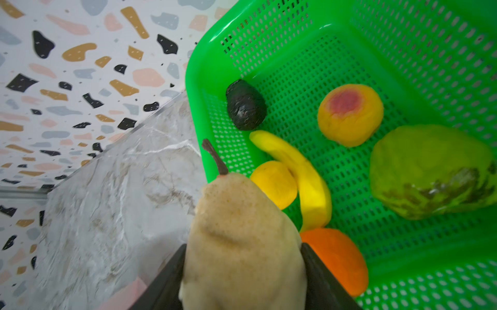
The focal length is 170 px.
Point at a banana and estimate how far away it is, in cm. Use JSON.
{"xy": [314, 194], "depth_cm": 19.2}
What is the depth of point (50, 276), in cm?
50.1
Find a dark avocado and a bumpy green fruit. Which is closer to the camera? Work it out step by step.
Dark avocado: at (247, 108), depth ≈ 24.1 cm
Bumpy green fruit: at (433, 168), depth ≈ 12.3 cm
Compare the depths: 12.3 < 24.1
Answer: bumpy green fruit
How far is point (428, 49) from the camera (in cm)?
16.3
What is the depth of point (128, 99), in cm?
42.8
